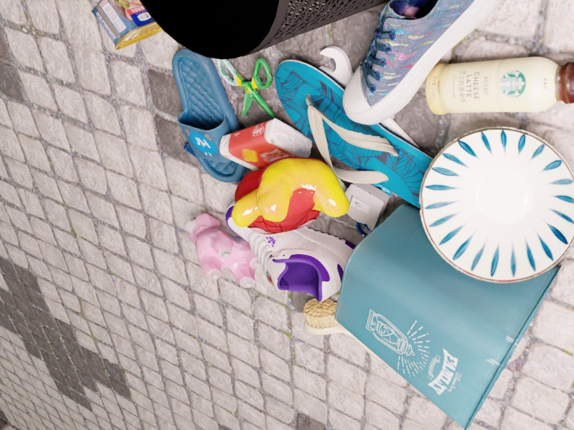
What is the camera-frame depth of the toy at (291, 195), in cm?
81.7
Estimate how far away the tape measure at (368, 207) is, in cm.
81.7
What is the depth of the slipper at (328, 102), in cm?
75.4
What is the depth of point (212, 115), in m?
0.848
